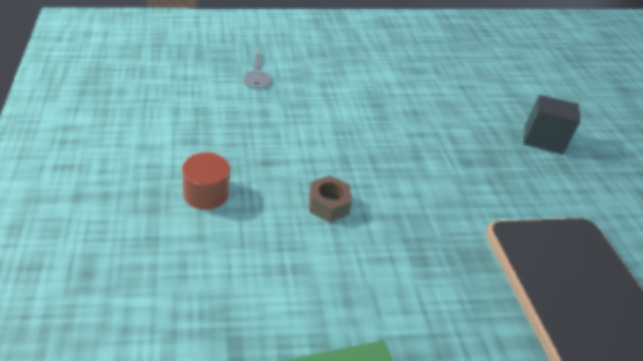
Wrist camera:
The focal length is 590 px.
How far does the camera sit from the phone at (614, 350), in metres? 0.338 metres
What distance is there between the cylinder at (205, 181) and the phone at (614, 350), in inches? 9.3 inches
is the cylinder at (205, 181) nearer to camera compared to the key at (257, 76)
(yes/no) yes
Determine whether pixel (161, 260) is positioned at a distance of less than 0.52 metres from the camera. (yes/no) yes
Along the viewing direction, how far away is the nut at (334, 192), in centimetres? 39.5 centimetres
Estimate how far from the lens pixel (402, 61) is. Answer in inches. 20.9 inches
